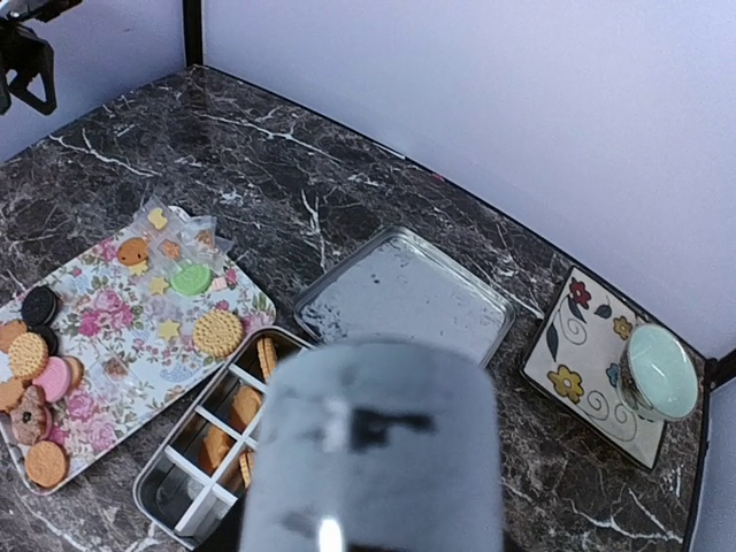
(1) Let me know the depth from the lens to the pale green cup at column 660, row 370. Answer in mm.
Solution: 362 mm
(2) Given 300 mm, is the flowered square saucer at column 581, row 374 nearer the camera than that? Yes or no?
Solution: No
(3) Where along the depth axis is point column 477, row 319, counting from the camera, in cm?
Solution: 42.2 cm
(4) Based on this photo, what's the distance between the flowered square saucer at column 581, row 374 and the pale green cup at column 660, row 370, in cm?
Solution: 10.9 cm
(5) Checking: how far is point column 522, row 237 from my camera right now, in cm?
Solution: 52.3 cm
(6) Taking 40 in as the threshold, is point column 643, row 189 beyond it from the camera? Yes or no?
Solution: No
